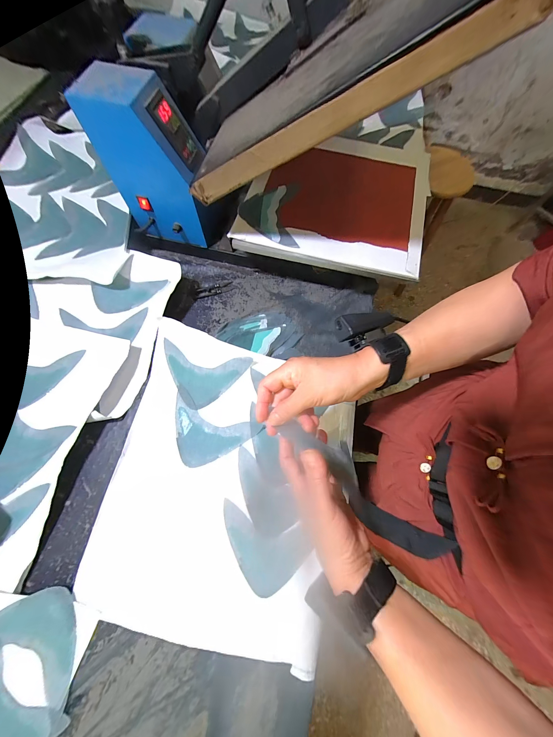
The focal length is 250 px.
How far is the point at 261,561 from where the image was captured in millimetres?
408

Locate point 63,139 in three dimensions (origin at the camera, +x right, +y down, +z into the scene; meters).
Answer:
(-0.587, -0.630, 0.685)

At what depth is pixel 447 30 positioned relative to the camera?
0.696ft

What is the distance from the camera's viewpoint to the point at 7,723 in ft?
1.119

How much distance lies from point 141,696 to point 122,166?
0.854m

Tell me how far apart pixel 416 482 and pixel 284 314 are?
0.406 m

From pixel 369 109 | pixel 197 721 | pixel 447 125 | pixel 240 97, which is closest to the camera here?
pixel 369 109

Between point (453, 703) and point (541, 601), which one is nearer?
point (541, 601)

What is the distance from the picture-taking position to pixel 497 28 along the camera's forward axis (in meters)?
0.201

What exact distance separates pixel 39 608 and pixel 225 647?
288 millimetres

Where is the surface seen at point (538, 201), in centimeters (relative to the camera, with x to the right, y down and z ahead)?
(150.6, -96.2, 143.0)

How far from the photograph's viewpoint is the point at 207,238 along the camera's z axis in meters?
0.574

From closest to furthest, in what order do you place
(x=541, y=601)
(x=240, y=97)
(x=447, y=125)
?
(x=541, y=601), (x=240, y=97), (x=447, y=125)

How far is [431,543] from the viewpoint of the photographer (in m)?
0.261

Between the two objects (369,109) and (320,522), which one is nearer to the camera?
(320,522)

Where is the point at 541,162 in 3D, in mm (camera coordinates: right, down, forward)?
(1422, -1107, 1334)

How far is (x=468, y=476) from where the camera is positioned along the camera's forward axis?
0.691 feet

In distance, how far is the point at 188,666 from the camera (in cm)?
37.3

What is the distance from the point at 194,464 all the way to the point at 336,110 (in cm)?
54.5

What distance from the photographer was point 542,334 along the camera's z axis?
0.618 ft

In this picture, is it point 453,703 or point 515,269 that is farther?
point 515,269

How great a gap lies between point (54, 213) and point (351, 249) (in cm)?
69.2

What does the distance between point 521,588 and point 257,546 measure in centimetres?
34.9
